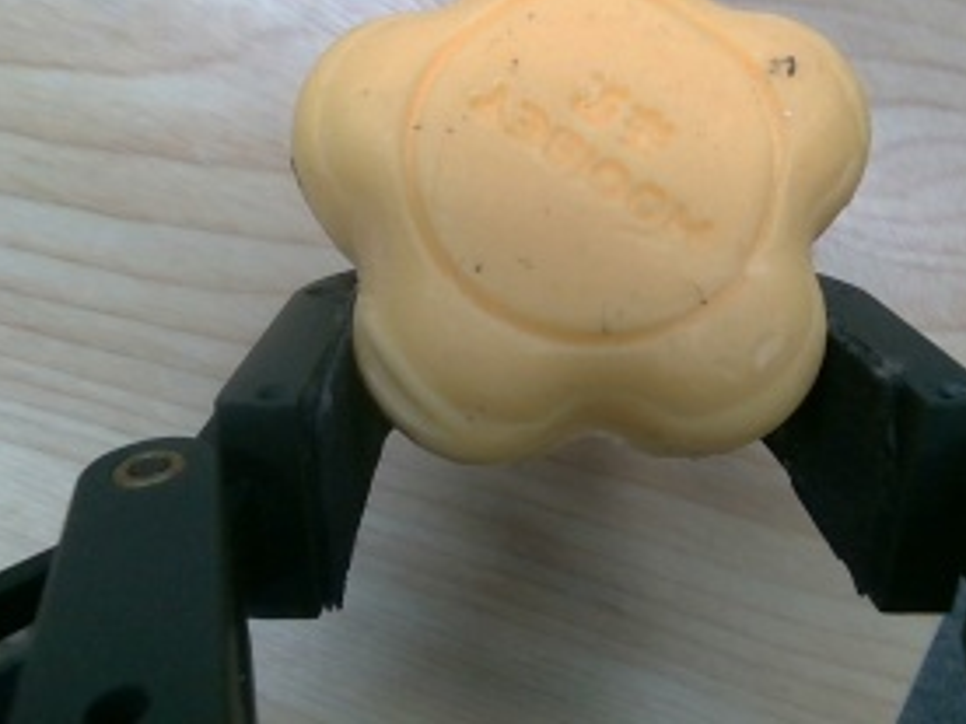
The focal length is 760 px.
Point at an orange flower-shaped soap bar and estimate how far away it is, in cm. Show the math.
Pixel: (579, 138)
Endpoints: (307, 191), (859, 172)
Size in the image = √((859 − 307)² + (191 − 172)²) = 552 px
Actual size ≈ 5.0 cm
Distance = focal length × actual size ÷ size in the image = 760 × 5.0 ÷ 552 = 6.9 cm
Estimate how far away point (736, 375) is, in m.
0.065
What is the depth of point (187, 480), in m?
0.064
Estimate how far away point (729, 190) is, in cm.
6.3
